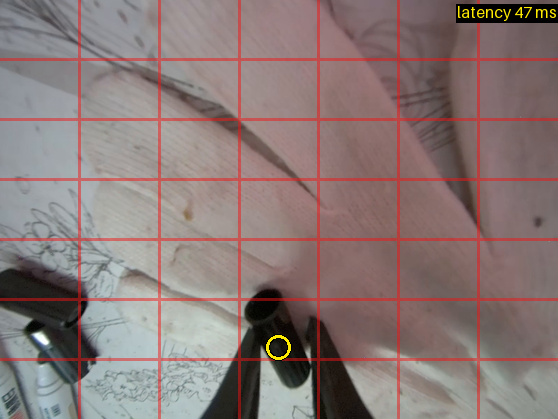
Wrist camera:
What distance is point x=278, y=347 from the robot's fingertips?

About 1.3 centimetres.

